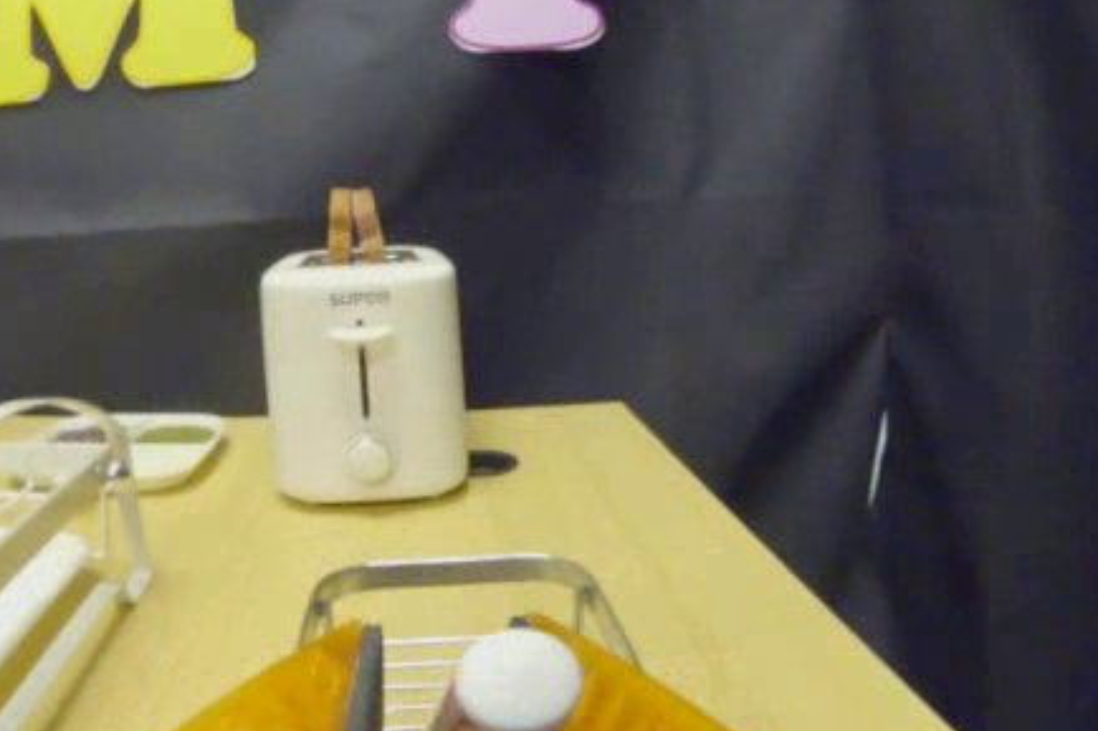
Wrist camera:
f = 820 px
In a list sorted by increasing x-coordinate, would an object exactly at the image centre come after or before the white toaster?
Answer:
after
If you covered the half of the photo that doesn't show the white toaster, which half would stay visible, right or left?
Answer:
left
